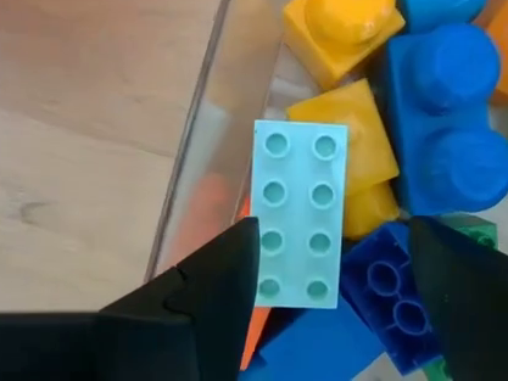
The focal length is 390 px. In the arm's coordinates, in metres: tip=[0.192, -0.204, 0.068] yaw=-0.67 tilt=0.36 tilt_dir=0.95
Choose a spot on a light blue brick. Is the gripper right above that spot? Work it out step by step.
Light blue brick: pixel (300, 149)
Going straight down, the gripper lands at: (328, 219)
Error right in the picture: about -0.009 m
Error up in the picture: about 0.023 m
Picture right, in the arm's axes = (cos(yaw), sin(yaw)) = (cos(-0.67), sin(-0.67)) = (0.784, -0.621)
Picture up, in the arm's axes = (-sin(yaw), cos(yaw)) = (0.621, 0.784)
Move = error right * picture right + error up * picture up = -0.009 * (0.784, -0.621) + 0.023 * (0.621, 0.784) = (0.007, 0.024) m
New position = tip + move = (0.192, -0.204) + (0.007, 0.024) = (0.199, -0.180) m
Length of the move = sqrt(0.007^2 + 0.024^2) = 0.025 m
Lined up (within 0.02 m)? 0.025 >= 0.02, so no
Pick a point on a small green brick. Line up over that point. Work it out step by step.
Small green brick: pixel (473, 224)
Going straight down, the gripper lands at: (328, 219)
Error right in the picture: about 0.061 m
Error up in the picture: about -0.006 m
Picture right, in the arm's axes = (cos(yaw), sin(yaw)) = (cos(-0.67), sin(-0.67)) = (0.784, -0.621)
Picture up, in the arm's axes = (-sin(yaw), cos(yaw)) = (0.621, 0.784)
Move = error right * picture right + error up * picture up = 0.061 * (0.784, -0.621) + (-0.006) * (0.621, 0.784) = (0.044, -0.043) m
New position = tip + move = (0.192, -0.204) + (0.044, -0.043) = (0.236, -0.247) m
Length of the move = sqrt(0.044^2 + (-0.043)^2) = 0.062 m
Lined up already (within 0.02 m)? 0.062 >= 0.02, so no
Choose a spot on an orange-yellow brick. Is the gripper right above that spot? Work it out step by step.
Orange-yellow brick: pixel (344, 20)
Going straight down, the gripper lands at: (328, 219)
Error right in the picture: about 0.004 m
Error up in the picture: about 0.062 m
Picture right, in the arm's axes = (cos(yaw), sin(yaw)) = (cos(-0.67), sin(-0.67)) = (0.784, -0.621)
Picture up, in the arm's axes = (-sin(yaw), cos(yaw)) = (0.621, 0.784)
Move = error right * picture right + error up * picture up = 0.004 * (0.784, -0.621) + 0.062 * (0.621, 0.784) = (0.042, 0.046) m
New position = tip + move = (0.192, -0.204) + (0.042, 0.046) = (0.234, -0.158) m
Length of the move = sqrt(0.042^2 + 0.046^2) = 0.062 m
Lined up (within 0.02 m)? 0.062 >= 0.02, so no
